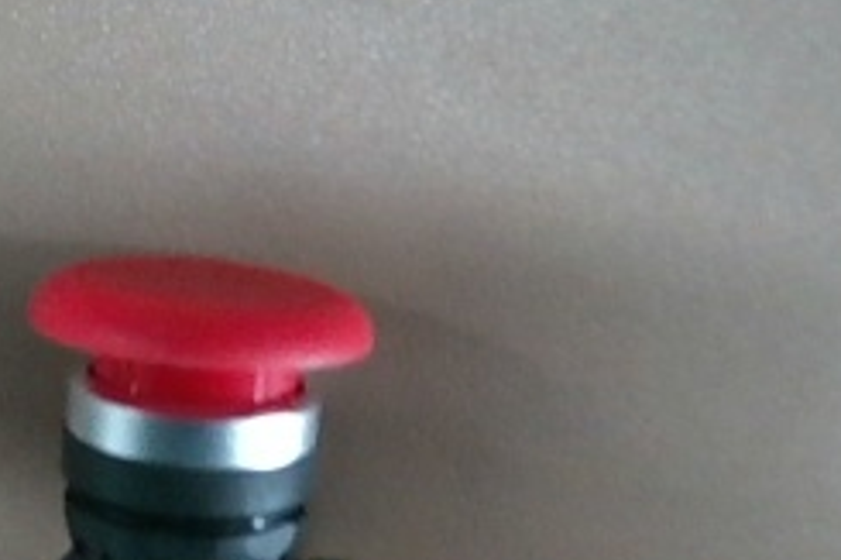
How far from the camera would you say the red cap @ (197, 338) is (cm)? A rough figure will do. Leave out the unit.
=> 14
